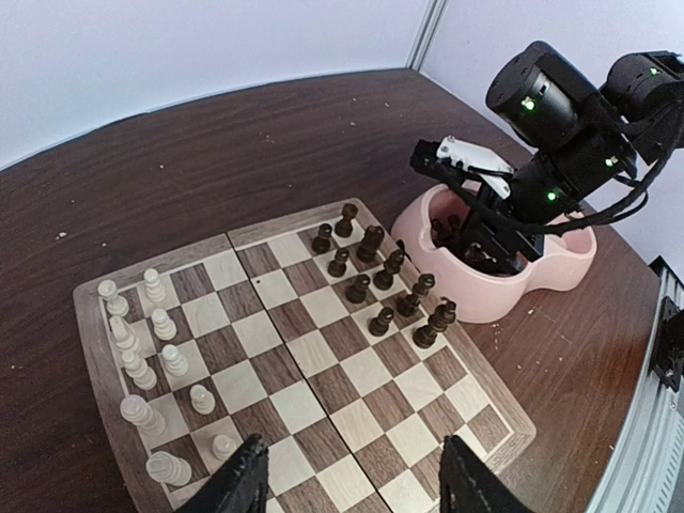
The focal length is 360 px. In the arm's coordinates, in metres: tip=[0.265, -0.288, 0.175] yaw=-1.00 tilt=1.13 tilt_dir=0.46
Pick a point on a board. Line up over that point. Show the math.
Board: at (353, 408)
Where the gripper would land: (304, 487)
Offset right in the image ≈ 0.031 m
Offset up in the image ≈ 0.057 m
Image right, in the arm's axes = (cos(yaw), sin(yaw)) = (cos(-1.00), sin(-1.00)) = (0.540, -0.841)
Image up, in the arm's axes = (-sin(yaw), cos(yaw)) = (0.841, 0.540)
Move = offset right × image right + offset up × image up = 0.031 × (0.540, -0.841) + 0.057 × (0.841, 0.540) = (0.065, 0.005) m
New position = tip + move = (0.265, -0.288) + (0.065, 0.005) = (0.330, -0.283) m
Distance to move = √(0.065² + 0.005²) = 0.065 m
Lined up before moving (within 0.02 m)? 0.065 ≥ 0.02, so no
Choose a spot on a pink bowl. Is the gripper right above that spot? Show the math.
Pink bowl: at (483, 296)
Where the gripper would land: (304, 487)
Offset right in the image ≈ 0.151 m
Offset up in the image ≈ 0.165 m
Image right, in the arm's axes = (cos(yaw), sin(yaw)) = (cos(-1.00), sin(-1.00)) = (0.540, -0.841)
Image up, in the arm's axes = (-sin(yaw), cos(yaw)) = (0.841, 0.540)
Move = offset right × image right + offset up × image up = 0.151 × (0.540, -0.841) + 0.165 × (0.841, 0.540) = (0.220, -0.038) m
New position = tip + move = (0.265, -0.288) + (0.220, -0.038) = (0.485, -0.326) m
Distance to move = √(0.220² + (-0.038)²) = 0.223 m
Lined up (within 0.02 m)? 0.223 ≥ 0.02, so no
